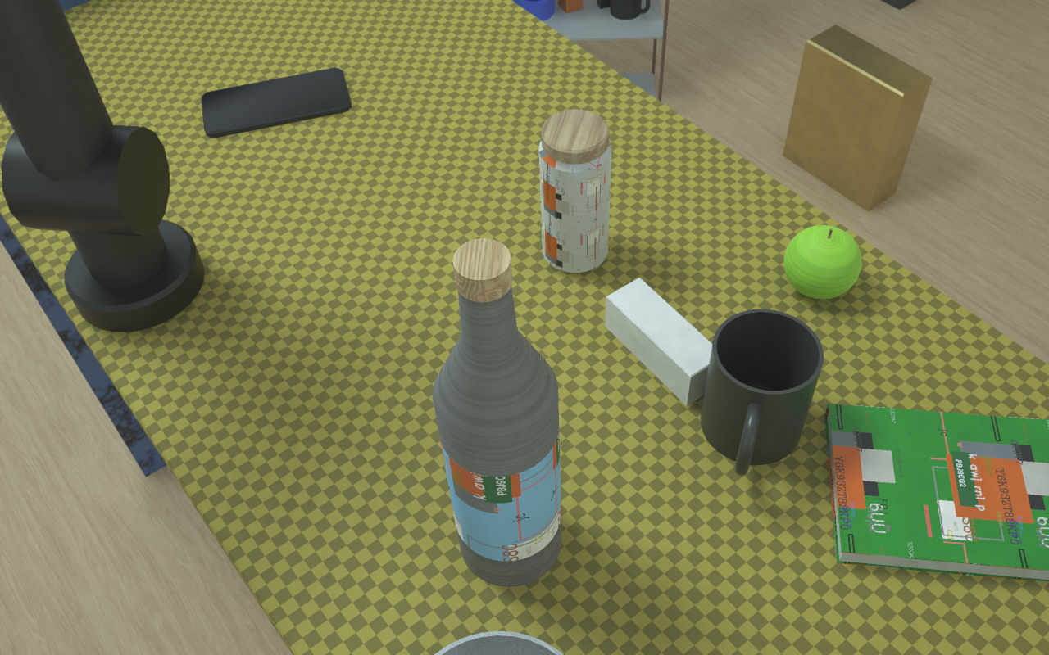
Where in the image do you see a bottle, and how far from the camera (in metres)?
(499, 428), 0.581 metres

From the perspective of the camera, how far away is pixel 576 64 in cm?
112.9

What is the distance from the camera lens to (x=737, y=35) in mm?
2637

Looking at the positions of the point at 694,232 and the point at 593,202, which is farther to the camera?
the point at 694,232

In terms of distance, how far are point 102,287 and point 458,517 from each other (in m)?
0.417

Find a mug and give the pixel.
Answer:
(765, 365)

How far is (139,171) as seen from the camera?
819mm

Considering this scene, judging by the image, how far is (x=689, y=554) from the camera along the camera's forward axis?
73.9 centimetres

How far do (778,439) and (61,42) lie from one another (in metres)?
0.598

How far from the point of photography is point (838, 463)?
0.764 m

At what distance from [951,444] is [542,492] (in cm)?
33.7

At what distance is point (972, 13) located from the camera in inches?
104.70

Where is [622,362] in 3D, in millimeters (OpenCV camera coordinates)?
(83, 29, 856)

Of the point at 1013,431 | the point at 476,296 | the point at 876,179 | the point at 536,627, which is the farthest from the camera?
the point at 876,179

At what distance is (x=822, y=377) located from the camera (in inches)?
32.97

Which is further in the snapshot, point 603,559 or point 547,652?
point 603,559

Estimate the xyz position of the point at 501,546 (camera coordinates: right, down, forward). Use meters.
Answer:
(-0.015, 0.148, 0.681)

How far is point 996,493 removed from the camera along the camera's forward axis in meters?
0.742

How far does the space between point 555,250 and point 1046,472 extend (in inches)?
16.90
